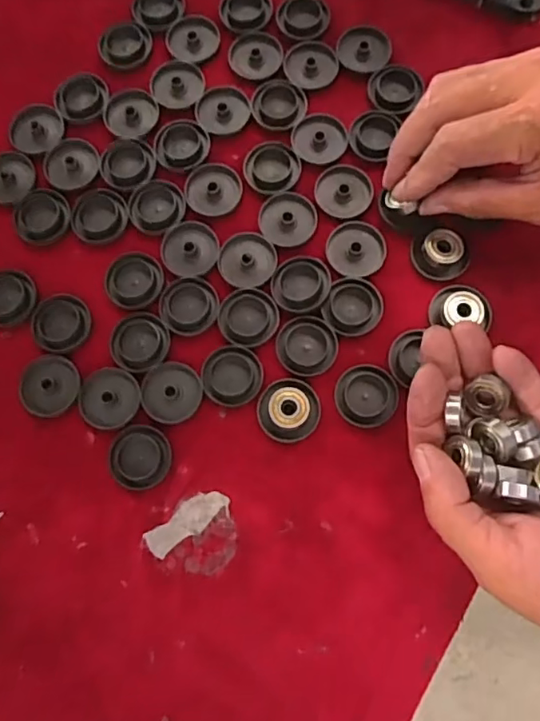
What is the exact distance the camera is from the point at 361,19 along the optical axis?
35.7 centimetres

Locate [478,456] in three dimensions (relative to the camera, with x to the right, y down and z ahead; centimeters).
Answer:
(9.5, 4.4, 25.6)

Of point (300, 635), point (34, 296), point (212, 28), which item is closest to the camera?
point (300, 635)

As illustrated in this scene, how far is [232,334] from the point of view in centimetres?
31.3

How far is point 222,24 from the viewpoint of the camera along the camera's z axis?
359 millimetres

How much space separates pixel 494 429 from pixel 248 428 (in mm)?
124

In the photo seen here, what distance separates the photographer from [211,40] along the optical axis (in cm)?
35.7

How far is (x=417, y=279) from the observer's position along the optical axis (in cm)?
31.8

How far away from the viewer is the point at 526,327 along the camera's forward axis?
312mm

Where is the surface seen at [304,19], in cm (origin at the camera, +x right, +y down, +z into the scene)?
(2.2, -21.5, 35.5)

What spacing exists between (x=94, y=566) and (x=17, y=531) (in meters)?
0.046

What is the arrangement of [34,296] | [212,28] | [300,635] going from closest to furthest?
[300,635]
[34,296]
[212,28]

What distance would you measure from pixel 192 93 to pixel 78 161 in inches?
3.21

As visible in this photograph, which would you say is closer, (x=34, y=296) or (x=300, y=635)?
(x=300, y=635)

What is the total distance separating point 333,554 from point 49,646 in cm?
15.3

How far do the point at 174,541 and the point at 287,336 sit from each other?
12.4 centimetres

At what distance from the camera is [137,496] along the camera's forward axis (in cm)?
29.9

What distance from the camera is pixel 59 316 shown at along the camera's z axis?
1.038ft

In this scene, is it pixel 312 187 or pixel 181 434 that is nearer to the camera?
pixel 181 434

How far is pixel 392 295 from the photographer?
1.041 feet

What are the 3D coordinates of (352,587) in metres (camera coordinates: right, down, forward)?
(0.042, 0.115, 0.286)

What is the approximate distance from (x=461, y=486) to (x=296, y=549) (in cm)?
9.4

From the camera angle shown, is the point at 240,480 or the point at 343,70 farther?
the point at 343,70
